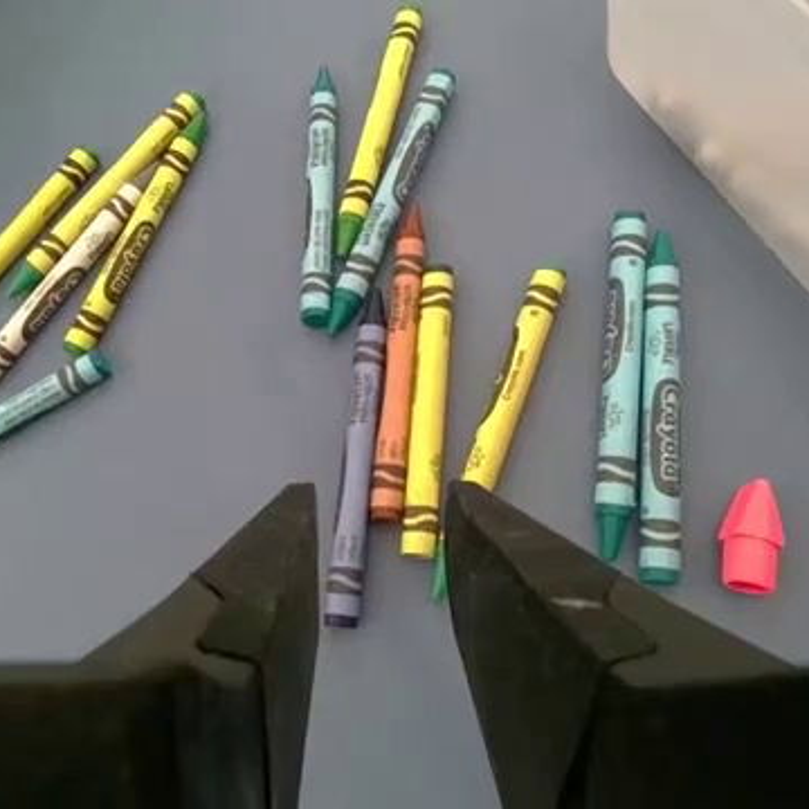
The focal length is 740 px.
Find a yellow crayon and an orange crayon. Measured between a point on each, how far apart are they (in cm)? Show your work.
Yellow crayon: at (437, 291), depth ≈ 19.9 cm
Orange crayon: at (392, 446), depth ≈ 18.7 cm
Gap across the image ≈ 4.3 cm
Depth gap = 19.9 - 18.7 = 1.2 cm
Total distance = √(gap across the image² + depth gap²) = √(4.3² + 1.2²) = 4.5 cm
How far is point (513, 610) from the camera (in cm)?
7.8
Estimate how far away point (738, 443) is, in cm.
17.4
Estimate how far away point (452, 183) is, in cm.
21.7
